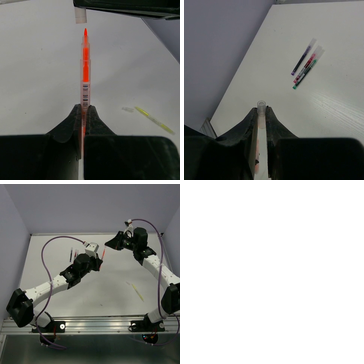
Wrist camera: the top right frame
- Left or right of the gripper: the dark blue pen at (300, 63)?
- right
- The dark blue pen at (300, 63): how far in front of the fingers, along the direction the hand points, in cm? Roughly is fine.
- 31 cm
